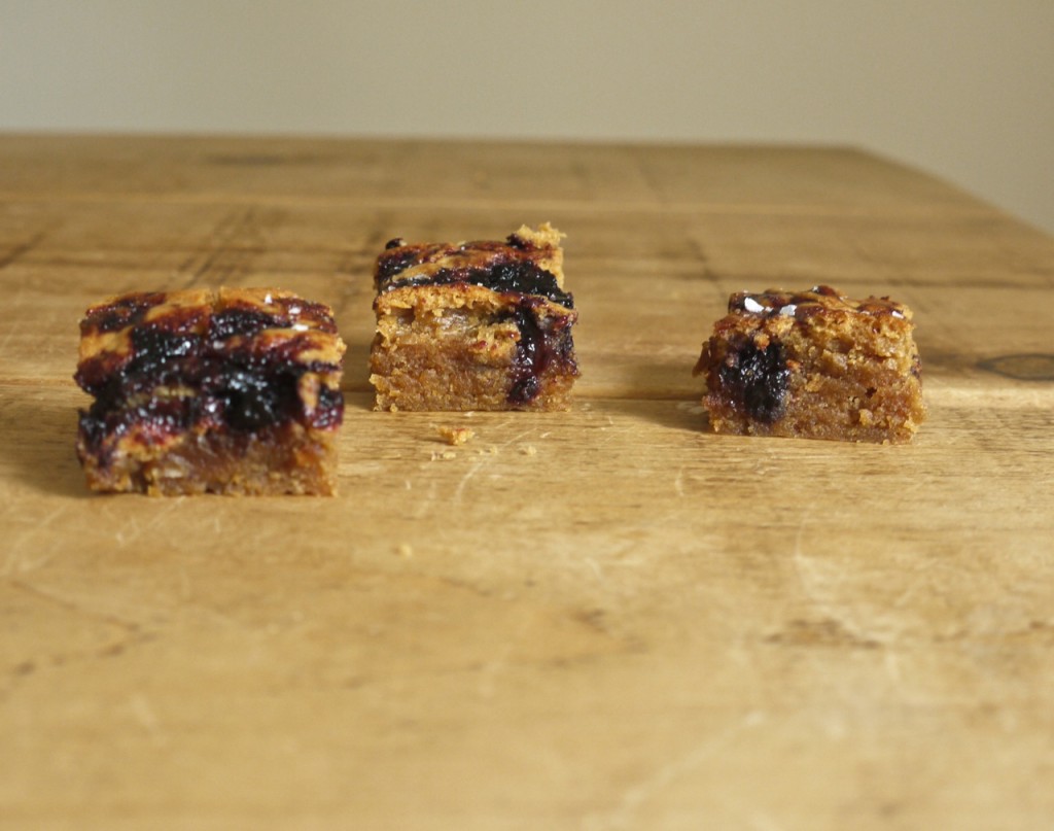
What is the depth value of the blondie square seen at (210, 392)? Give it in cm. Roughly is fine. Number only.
33

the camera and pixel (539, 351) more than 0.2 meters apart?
yep

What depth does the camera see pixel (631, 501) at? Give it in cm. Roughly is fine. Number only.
34

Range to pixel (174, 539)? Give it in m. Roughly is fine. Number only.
0.32

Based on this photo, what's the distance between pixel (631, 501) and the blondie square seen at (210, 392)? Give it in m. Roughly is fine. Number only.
0.08

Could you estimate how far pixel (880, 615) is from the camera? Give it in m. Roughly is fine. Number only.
0.31

